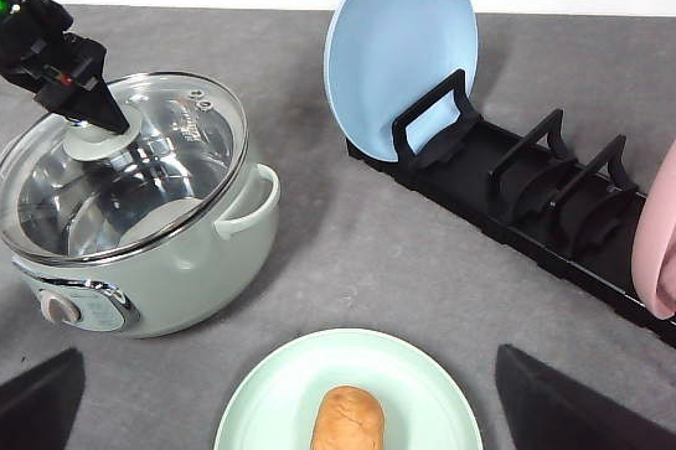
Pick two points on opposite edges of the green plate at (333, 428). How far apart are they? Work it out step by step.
Real size ≈ 19.7 cm
Edge pixels: (218, 428), (478, 428)
Apparent size = 478 − 218 = 260 px
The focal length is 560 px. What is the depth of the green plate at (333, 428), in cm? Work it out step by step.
Depth = focal length × real size / apparent size = 560 × 19.7 / 260 = 42.4 cm
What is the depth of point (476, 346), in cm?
47.5
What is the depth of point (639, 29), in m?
0.68
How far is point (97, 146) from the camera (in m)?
0.48
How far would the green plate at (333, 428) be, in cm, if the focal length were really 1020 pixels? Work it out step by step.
Depth = focal length × real size / apparent size = 1020 × 19.7 / 260 = 77.3 cm
